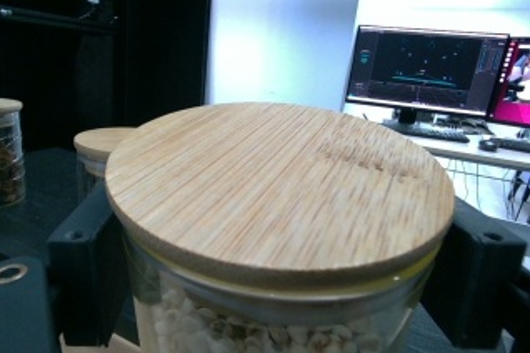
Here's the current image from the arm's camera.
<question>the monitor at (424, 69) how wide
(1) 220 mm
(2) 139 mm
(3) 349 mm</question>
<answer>(3) 349 mm</answer>
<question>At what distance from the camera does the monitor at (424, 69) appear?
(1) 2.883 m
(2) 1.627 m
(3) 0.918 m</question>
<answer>(2) 1.627 m</answer>
